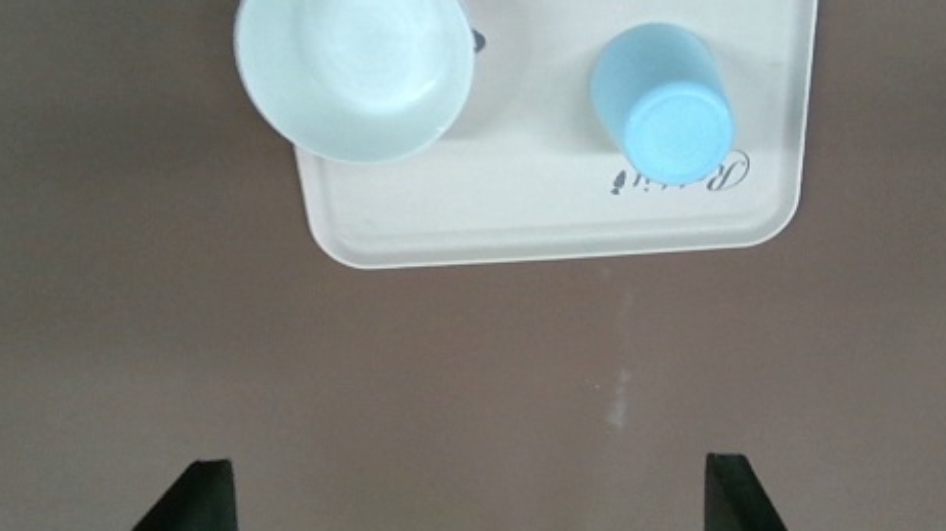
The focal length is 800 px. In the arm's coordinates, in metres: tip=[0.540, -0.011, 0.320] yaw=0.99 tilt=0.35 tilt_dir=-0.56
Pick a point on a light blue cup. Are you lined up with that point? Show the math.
Light blue cup: pixel (656, 89)
Spot straight below the gripper: (498, 39)
Error right in the image ≈ 0.079 m
Error up in the image ≈ -0.006 m
Image right, in the arm's axes = (cos(yaw), sin(yaw)) = (cos(0.99), sin(0.99)) = (0.549, 0.836)
Image up, in the arm's axes = (-sin(yaw), cos(yaw)) = (-0.836, 0.549)
Move = error right · image right + error up · image up = 0.079 · (0.549, 0.836) + (-0.006) · (-0.836, 0.549) = (0.048, 0.063) m
Target = tip + move = (0.540, -0.011) + (0.048, 0.063) = (0.588, 0.052) m
Distance to move = √(0.048² + 0.063²) = 0.079 m
Lined up (within 0.02 m)? 0.079 ≥ 0.02, so no
